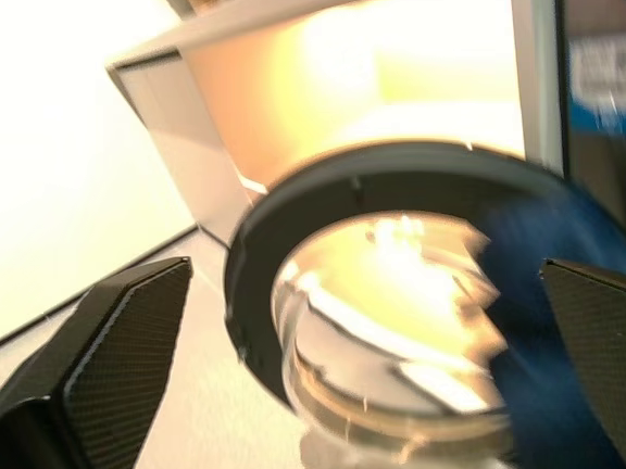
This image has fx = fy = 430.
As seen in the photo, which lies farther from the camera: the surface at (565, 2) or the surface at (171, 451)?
the surface at (171, 451)
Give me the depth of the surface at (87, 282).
1.639 m
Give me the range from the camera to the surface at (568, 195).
0.309 m
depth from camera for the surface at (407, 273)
0.360 m
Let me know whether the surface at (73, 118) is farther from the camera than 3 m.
nope
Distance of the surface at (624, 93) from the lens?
0.301 m
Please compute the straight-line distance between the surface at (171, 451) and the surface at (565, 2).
0.983 m
